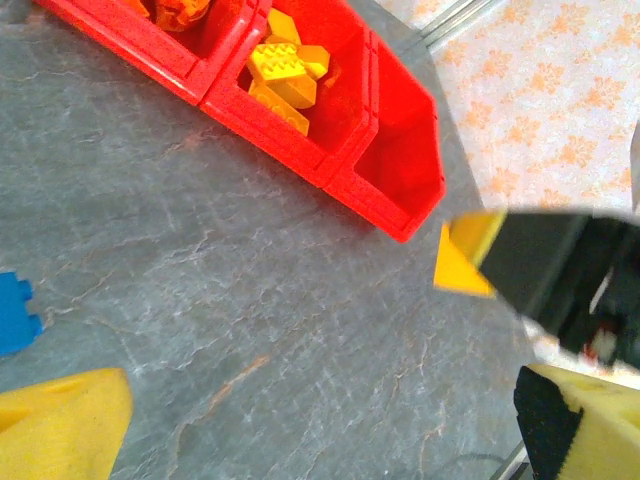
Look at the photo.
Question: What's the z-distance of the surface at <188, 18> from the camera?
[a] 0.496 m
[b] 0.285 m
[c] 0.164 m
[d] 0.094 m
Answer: [b] 0.285 m

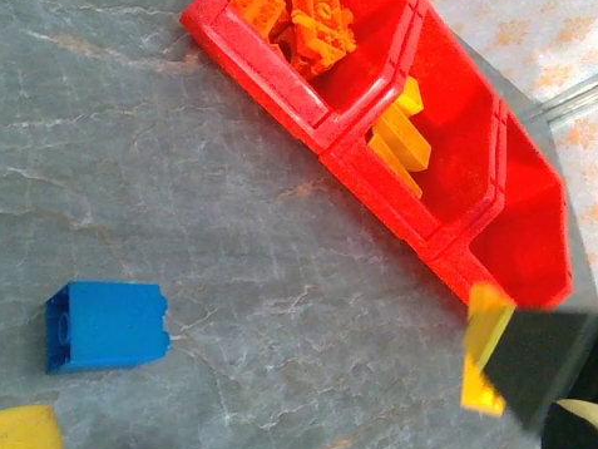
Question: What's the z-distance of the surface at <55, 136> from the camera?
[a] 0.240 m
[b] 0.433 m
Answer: [a] 0.240 m

